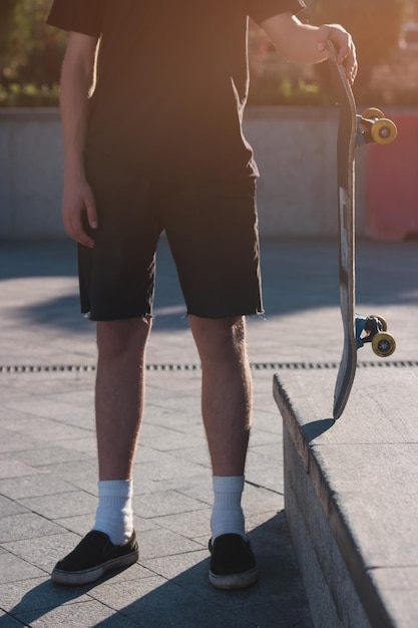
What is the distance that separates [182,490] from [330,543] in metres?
2.11

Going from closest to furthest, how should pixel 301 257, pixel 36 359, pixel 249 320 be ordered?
pixel 36 359, pixel 249 320, pixel 301 257

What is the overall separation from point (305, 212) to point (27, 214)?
3.30m

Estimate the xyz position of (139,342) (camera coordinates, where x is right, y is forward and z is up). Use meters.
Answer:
(-0.18, 4.97, -0.08)

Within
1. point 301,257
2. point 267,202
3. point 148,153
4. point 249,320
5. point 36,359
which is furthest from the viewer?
point 267,202

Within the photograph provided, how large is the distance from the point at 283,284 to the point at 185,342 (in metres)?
4.26

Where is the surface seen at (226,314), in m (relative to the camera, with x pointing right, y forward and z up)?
(0.04, 4.80, 0.00)

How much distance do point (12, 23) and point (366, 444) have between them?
813 inches

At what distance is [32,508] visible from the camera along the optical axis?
5.72 meters

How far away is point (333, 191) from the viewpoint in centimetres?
2235

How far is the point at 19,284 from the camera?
15.1m

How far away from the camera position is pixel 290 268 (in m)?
16.9

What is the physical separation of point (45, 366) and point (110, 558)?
4.95m

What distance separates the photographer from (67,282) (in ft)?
50.2

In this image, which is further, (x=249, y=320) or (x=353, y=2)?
(x=353, y=2)

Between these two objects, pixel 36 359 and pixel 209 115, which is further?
pixel 36 359

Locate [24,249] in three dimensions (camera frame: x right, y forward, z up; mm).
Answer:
(-1972, 20234, 691)

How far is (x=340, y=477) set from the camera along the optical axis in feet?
12.8

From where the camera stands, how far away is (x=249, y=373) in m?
5.07

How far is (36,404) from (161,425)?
0.91 m

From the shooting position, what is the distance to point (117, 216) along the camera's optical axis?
15.7ft

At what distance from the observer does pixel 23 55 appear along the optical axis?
28366 mm

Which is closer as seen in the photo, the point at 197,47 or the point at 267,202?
the point at 197,47
